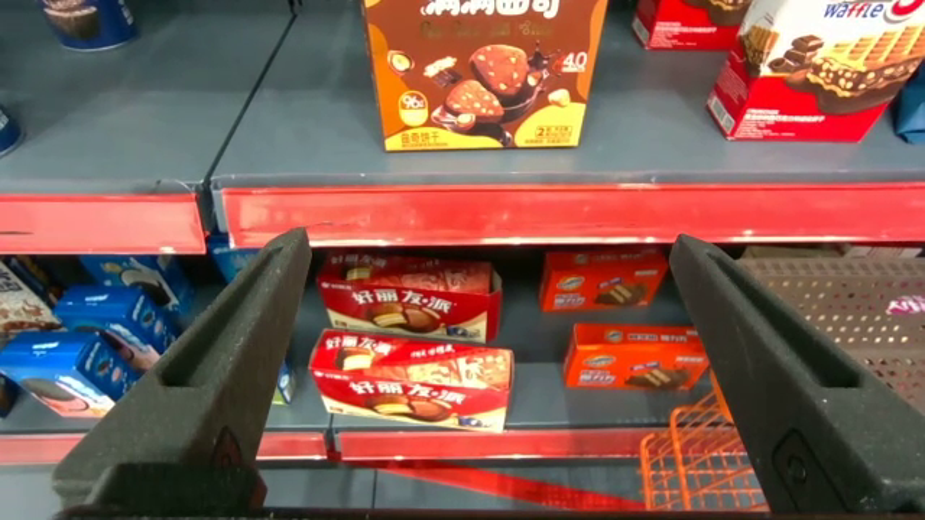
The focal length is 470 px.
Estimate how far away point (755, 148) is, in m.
0.32
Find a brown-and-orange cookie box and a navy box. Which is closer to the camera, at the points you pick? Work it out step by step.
Brown-and-orange cookie box: at (435, 383), depth ≈ 50.5 cm
Navy box: at (152, 273), depth ≈ 59.0 cm
Depths: 50.5 < 59.0
Answer: brown-and-orange cookie box
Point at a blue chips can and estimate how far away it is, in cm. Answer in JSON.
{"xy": [91, 22], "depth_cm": 39.2}
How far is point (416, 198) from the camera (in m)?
0.29
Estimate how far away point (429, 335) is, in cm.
65.5
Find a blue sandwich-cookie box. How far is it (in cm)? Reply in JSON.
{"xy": [62, 366], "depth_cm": 50.0}
